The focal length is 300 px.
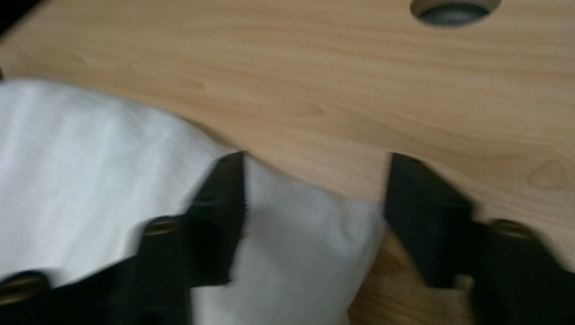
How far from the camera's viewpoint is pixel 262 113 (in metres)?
0.184

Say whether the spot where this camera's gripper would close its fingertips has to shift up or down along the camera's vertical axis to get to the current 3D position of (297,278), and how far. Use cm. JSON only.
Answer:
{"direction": "down", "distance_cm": 3.3}

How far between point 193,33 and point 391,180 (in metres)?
0.238

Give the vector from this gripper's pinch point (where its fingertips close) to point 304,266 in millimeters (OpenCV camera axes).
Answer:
(-3, 29, -11)

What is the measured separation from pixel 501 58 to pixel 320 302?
0.151 m

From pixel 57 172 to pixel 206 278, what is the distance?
0.205 meters

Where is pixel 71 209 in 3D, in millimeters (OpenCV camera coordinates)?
(-140, 31, 189)

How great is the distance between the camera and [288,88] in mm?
188

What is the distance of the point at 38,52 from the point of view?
0.347 metres

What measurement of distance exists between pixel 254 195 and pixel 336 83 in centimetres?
8.7

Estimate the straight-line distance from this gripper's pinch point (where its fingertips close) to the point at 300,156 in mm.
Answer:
47

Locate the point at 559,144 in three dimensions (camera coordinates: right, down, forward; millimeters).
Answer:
(113, -7, 122)

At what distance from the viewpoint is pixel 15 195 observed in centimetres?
21.4

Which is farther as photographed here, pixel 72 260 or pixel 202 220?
pixel 72 260

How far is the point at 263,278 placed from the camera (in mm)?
106

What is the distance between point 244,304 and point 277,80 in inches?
5.47

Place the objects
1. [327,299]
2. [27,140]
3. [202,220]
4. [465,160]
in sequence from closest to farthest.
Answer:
[202,220] < [327,299] < [465,160] < [27,140]

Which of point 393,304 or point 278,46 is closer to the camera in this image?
point 393,304

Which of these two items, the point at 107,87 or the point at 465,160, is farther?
the point at 107,87

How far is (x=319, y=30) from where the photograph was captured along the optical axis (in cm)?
20.8

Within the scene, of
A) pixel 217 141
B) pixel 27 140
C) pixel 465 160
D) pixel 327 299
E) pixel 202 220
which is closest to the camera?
pixel 202 220

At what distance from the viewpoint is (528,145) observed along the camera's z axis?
0.412 ft

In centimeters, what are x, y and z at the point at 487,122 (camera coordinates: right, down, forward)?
(9.3, -1.8, 13.6)

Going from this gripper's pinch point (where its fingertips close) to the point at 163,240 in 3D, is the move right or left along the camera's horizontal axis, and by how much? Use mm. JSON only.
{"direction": "left", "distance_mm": 35}

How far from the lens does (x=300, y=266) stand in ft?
0.336

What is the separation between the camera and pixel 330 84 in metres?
0.179

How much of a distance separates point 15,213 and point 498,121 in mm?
300
